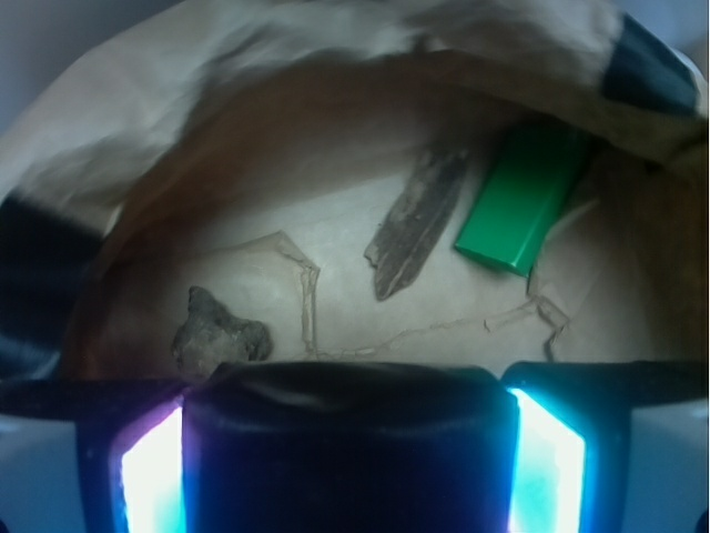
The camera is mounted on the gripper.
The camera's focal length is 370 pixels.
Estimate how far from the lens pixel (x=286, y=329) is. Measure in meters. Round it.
0.15 meters

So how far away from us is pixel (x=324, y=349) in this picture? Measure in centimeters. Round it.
15 centimeters

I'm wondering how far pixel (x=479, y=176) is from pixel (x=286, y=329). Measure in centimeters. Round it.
10 centimeters

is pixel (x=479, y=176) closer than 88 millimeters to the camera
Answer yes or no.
No

